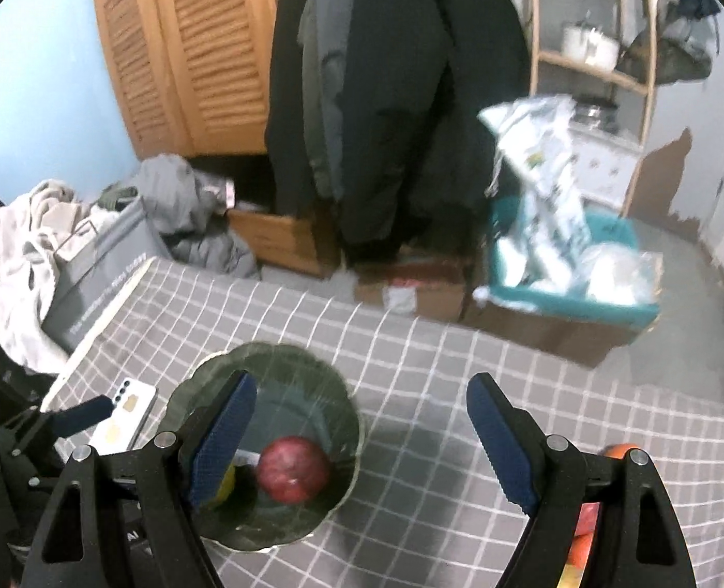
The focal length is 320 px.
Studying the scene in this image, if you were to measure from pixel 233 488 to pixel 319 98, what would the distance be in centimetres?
59.8

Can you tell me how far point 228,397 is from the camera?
3.59 inches

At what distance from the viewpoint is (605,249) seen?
44.2cm

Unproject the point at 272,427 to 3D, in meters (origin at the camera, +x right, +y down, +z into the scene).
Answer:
(-0.106, 0.158, 0.345)

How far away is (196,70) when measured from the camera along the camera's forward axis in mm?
587

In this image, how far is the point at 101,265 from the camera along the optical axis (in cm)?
45.9

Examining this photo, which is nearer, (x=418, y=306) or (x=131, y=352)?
(x=131, y=352)

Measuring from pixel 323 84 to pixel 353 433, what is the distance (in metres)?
0.525

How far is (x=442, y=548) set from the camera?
226mm

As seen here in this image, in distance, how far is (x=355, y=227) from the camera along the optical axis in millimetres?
604

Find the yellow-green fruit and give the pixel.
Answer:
(226, 482)

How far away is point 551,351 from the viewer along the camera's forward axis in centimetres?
54.4

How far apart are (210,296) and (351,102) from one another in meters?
0.388

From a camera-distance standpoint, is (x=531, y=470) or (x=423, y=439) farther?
(x=423, y=439)

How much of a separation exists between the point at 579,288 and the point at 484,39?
1.559 ft

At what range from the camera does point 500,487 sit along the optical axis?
265 mm

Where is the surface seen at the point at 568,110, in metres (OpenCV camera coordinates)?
(0.380, -0.337, 0.424)

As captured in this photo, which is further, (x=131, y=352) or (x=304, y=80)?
(x=304, y=80)
